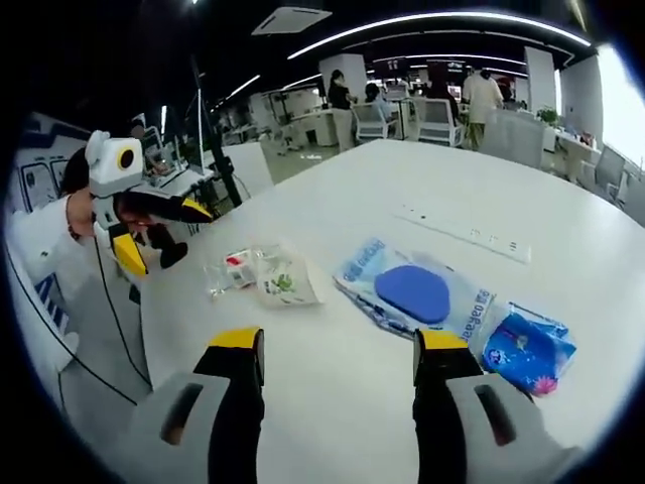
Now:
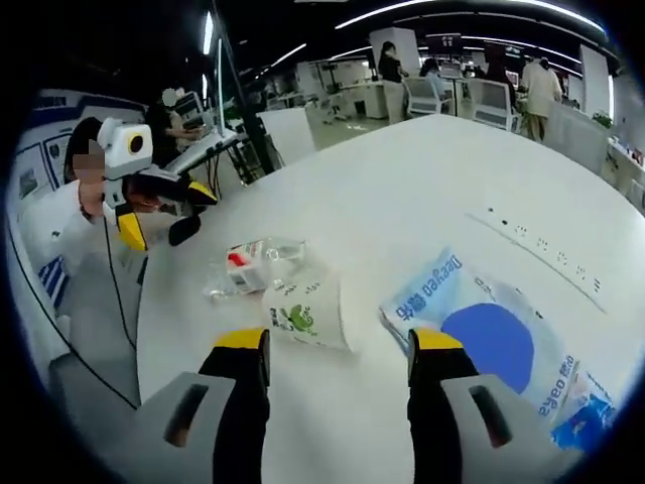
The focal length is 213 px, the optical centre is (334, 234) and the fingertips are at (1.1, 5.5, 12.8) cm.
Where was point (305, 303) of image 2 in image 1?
[286, 272]
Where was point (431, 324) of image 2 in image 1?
[368, 282]
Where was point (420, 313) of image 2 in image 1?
[360, 276]
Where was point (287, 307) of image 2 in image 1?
[275, 277]
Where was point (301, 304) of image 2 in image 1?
[284, 273]
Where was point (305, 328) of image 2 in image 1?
[288, 288]
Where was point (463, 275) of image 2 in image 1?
[386, 251]
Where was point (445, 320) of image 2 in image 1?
[376, 278]
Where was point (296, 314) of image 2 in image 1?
[281, 280]
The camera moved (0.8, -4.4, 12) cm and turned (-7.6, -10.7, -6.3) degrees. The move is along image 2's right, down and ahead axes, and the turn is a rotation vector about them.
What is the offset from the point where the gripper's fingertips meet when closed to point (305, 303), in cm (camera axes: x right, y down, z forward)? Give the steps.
Match in image 1: (286, 272)
Lens distortion: small
Corrected for the turn = (286, 272) rotated by (7.6, 10.7, 6.3) degrees = (325, 240)
Parallax in y = 240 - 303 = -63 px
Pixels from centre = 240 - 234 = 6 px
Depth = (focal length * move down - pixels from centre * move ahead) / parallax = (213 * (-4.4) - 6 * 12) / (-63) = (-937.2 - 72) / (-63) = -1009.2 / (-63) = 16.0 cm
Right of the camera: about -2.3 cm
Down from the camera: about 5.4 cm
Offset = (right, down, depth) - fingertips = (-2.3, 5.4, 16.0) - (1.1, 5.5, 12.8) = (-3.4, -0.1, 3.2) cm
Between the fingers? no
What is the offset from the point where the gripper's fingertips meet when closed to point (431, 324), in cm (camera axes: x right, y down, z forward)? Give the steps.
Match in image 1: (368, 282)
Lens distortion: too large to triangulate
Estimated depth: about 16.7 cm
Right of the camera: about 8.9 cm
Down from the camera: about 8.2 cm
Offset = (right, down, depth) - fingertips = (8.9, 8.2, 16.7) - (1.1, 5.5, 12.8) = (7.8, 2.7, 3.9) cm
Between the fingers? no
